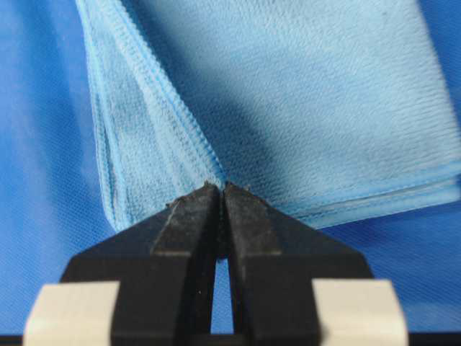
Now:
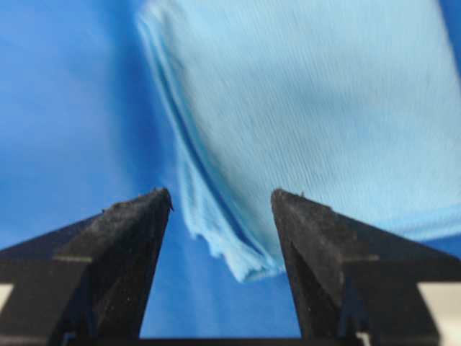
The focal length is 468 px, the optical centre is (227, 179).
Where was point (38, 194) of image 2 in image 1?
out of view
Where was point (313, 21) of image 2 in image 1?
out of view
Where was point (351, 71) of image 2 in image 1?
out of view
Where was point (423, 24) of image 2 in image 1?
out of view
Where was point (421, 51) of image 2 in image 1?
out of view
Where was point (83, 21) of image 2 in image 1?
out of view
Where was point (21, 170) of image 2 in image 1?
out of view
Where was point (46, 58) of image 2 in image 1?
out of view
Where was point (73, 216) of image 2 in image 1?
out of view
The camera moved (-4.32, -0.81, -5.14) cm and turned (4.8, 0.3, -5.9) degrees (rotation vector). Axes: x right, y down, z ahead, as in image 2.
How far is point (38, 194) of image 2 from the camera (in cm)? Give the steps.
Match in image 1: out of view, so can't triangulate
Depth by eye: about 27.4 cm
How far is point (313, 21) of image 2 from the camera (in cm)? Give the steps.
Match in image 1: out of view, so can't triangulate
Depth by eye: about 24.3 cm
